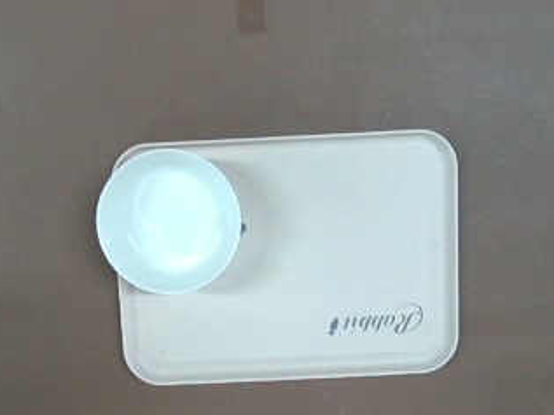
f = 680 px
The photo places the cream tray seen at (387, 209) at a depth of 62.1 centimeters.
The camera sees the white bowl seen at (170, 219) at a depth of 58.9 centimeters.
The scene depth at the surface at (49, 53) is 59.1 centimeters.
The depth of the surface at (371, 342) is 62.7 centimeters.
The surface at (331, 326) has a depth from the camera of 62.4 centimeters.
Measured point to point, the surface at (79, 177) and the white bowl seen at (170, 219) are 9.3 centimeters apart.
